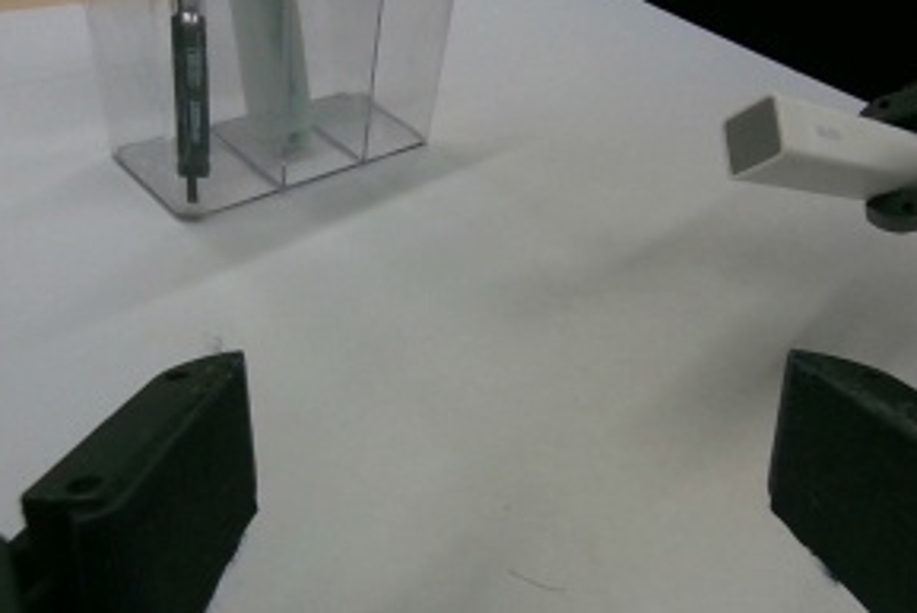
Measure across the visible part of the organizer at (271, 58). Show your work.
Physical span: about 13.2 cm
Edge pixels: (103, 88), (436, 88)
Span in pixels = 436 - 103 = 333 px
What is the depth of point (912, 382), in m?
0.26
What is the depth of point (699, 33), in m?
0.53
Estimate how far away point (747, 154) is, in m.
0.20
